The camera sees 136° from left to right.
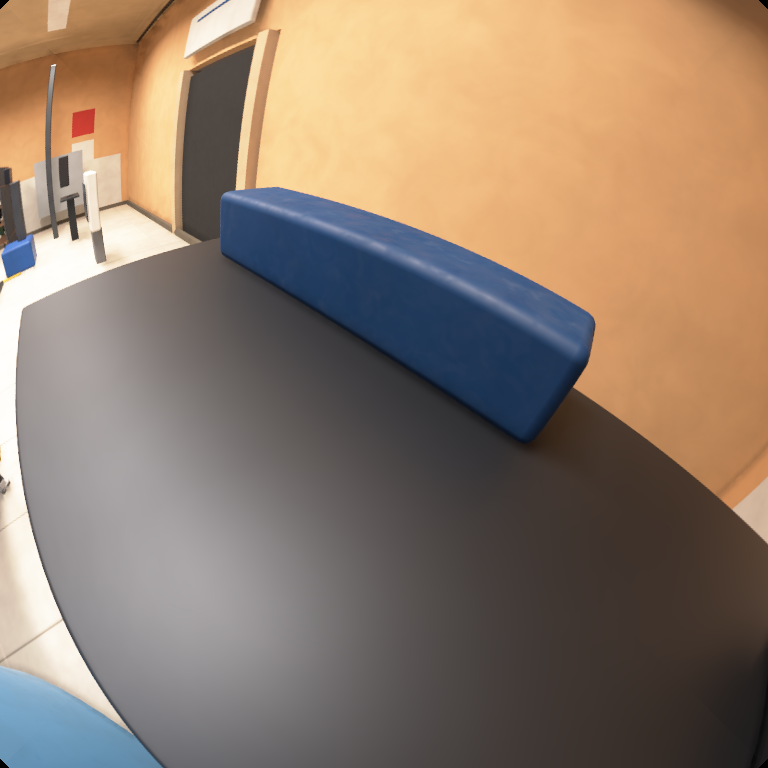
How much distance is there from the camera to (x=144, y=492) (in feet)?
0.781

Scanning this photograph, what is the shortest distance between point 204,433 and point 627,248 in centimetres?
167.0

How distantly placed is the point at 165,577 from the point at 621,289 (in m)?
1.756

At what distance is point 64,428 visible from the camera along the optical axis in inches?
9.80

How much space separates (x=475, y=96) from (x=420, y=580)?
1930mm

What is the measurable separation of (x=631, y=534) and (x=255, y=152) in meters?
3.355

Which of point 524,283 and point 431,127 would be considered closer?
point 524,283

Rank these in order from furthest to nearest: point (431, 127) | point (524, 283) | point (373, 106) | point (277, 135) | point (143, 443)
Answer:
point (277, 135)
point (373, 106)
point (431, 127)
point (524, 283)
point (143, 443)

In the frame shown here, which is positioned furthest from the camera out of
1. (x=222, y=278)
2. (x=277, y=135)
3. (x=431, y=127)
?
(x=277, y=135)

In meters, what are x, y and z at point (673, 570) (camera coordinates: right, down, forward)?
(0.393, 0.253, 0.259)

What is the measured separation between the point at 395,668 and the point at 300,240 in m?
0.548

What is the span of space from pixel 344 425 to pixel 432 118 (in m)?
1.825

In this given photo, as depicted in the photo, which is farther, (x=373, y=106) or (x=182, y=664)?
(x=373, y=106)

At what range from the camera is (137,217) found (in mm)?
4521

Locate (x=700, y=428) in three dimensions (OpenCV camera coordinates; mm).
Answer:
(1681, 236, 1118)

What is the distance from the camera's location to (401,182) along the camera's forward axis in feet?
5.438

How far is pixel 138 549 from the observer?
19.7 centimetres

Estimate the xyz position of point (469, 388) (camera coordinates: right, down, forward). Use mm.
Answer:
(107, 6, 395)

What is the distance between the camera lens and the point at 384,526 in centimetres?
27.8

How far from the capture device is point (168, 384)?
13.56 inches

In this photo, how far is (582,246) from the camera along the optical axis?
4.056ft

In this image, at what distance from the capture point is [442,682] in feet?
0.569

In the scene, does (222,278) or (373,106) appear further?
(373,106)
